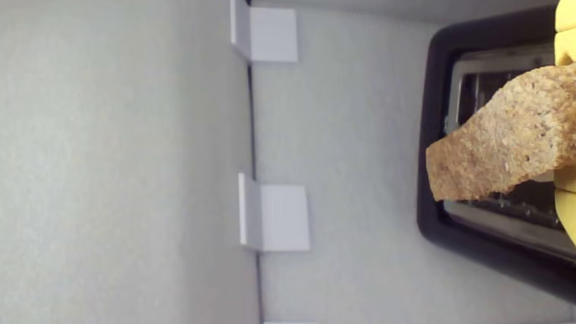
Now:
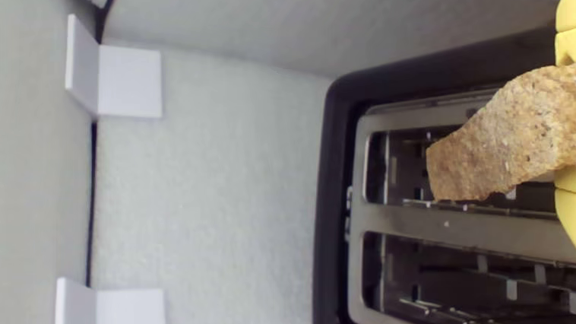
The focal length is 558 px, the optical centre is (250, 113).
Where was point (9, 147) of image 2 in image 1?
[204, 88]
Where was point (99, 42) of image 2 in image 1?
[249, 5]
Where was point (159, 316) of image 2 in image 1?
[303, 204]
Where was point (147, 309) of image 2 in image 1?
[294, 199]
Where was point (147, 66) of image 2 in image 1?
[286, 22]
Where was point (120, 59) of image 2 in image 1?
[266, 18]
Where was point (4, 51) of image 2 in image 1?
[195, 21]
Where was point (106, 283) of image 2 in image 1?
[266, 179]
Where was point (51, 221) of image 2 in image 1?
[230, 137]
